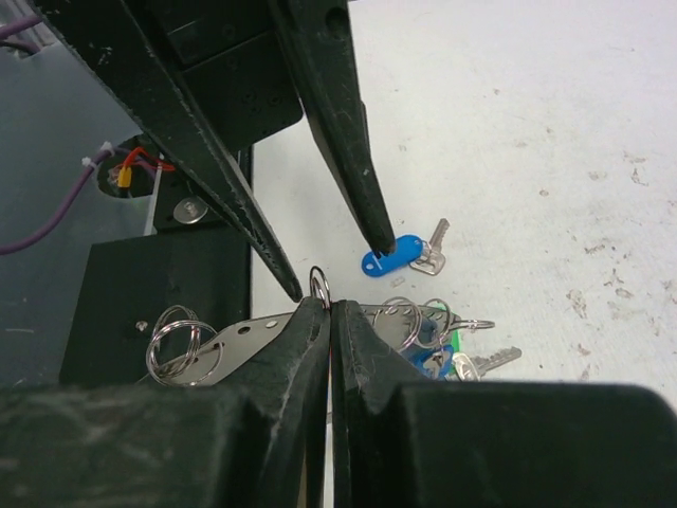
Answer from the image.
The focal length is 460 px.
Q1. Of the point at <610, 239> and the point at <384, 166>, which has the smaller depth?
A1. The point at <610, 239>

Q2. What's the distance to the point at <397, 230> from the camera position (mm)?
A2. About 365 mm

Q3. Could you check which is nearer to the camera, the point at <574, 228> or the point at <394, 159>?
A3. The point at <574, 228>

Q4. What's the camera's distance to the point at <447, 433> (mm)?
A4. About 32 mm

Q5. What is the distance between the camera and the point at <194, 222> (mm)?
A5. About 382 mm

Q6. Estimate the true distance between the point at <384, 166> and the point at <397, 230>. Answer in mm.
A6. About 72 mm

